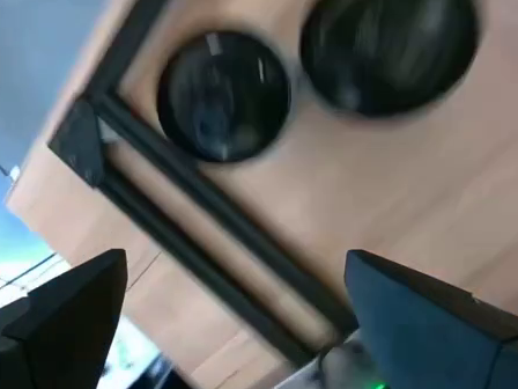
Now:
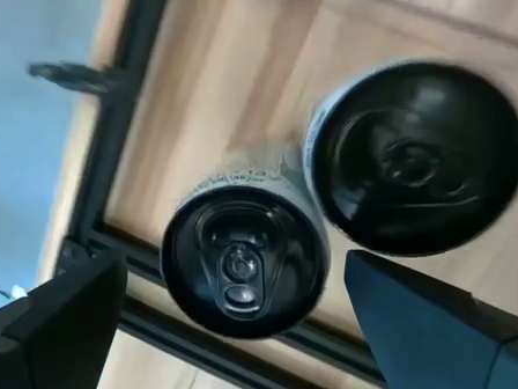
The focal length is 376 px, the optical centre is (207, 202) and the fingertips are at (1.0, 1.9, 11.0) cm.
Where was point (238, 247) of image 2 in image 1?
[227, 82]
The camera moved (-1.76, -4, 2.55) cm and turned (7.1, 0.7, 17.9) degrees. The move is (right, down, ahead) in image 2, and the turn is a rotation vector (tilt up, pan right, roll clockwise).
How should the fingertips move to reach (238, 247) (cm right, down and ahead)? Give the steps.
Same point in image 1: (227, 82)
Lens distortion: small
With the camera's turn undone = (227, 82) rotated by (-7.1, -0.7, -17.9) degrees = (192, 131)
Disparity in y = 131 - 247 = -116 px
Pixels from centre = 131 - 202 = -71 px
Depth = (focal length * move down - pixels from centre * move ahead) / disparity = (376 * (-4) - (-71) * 2.55) / (-116) = (-1504 - (-181.05)) / (-116) = -1322.95 / (-116) = 11.4 cm
Right of the camera = (x - centre x) * depth / focal length = (238 - 207) * 11.4 / 376 = 0.9 cm
Down from the camera = (y - centre y) * depth / focal length = (247 - 202) * 11.4 / 376 = 1.4 cm
From the fingertips = (right, down, depth) - fingertips = (0.9, 1.4, 11.4) - (1.0, 1.9, 11.0) = (-0.1, -0.5, 0.4) cm
Between the fingers? maybe
